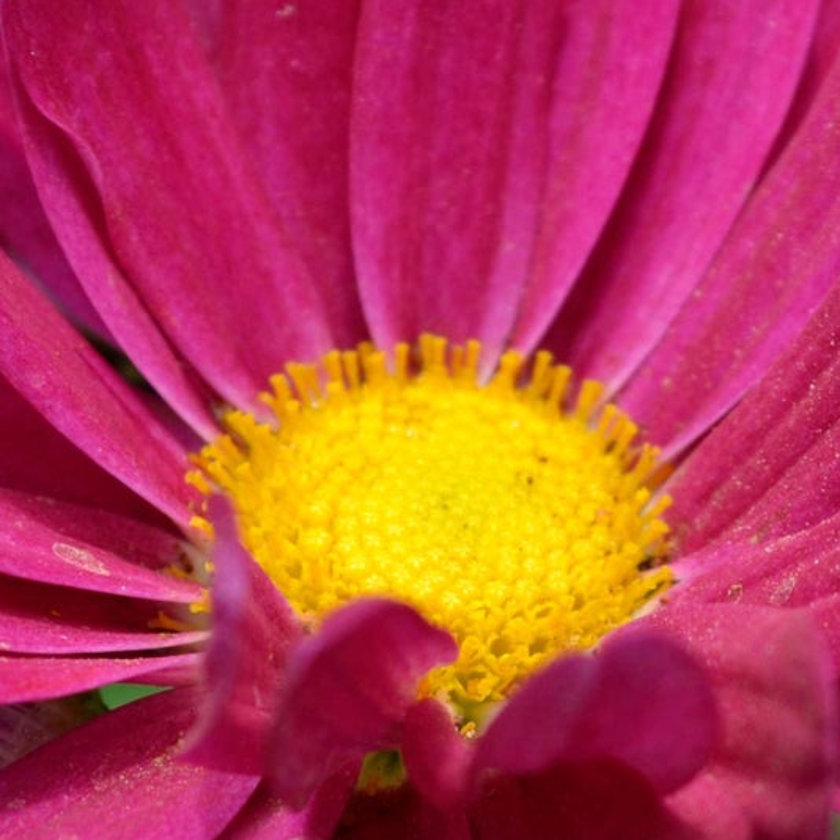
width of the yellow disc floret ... 0.018 m
